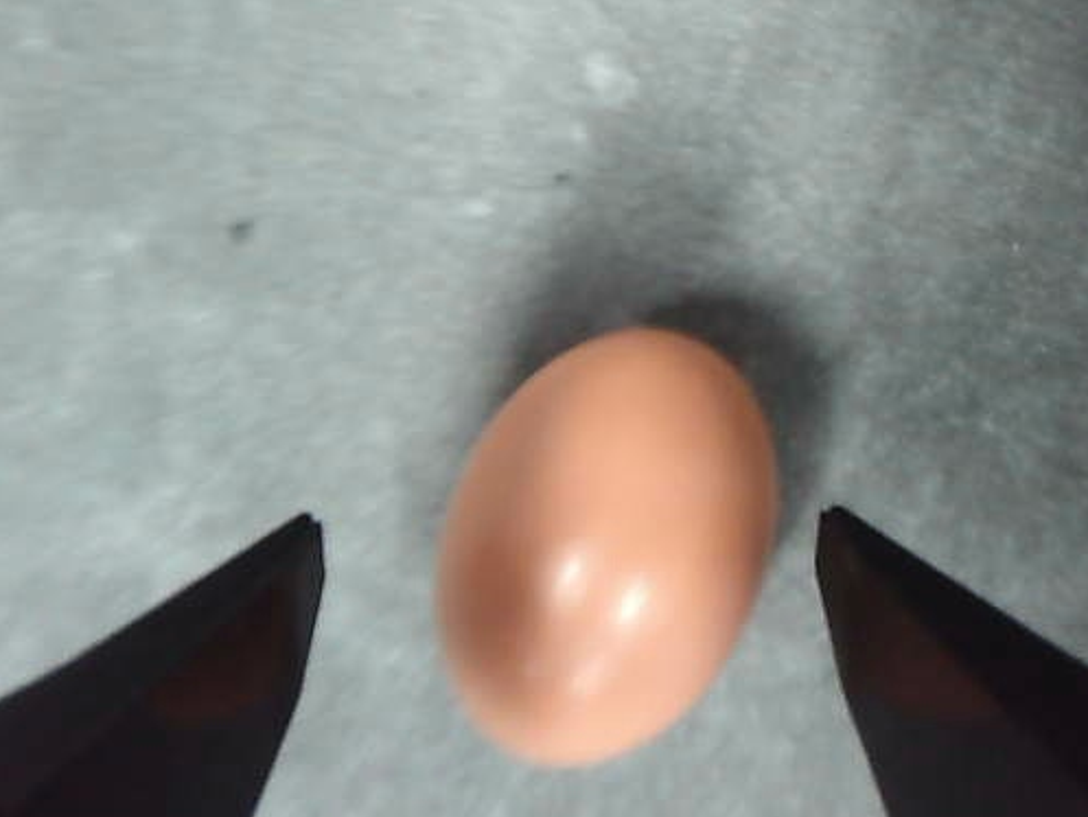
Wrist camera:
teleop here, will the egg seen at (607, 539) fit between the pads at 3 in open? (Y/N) Y.
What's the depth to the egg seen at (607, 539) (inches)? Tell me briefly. Along the camera's viewing axis, the egg seen at (607, 539) is 4.7 in out.
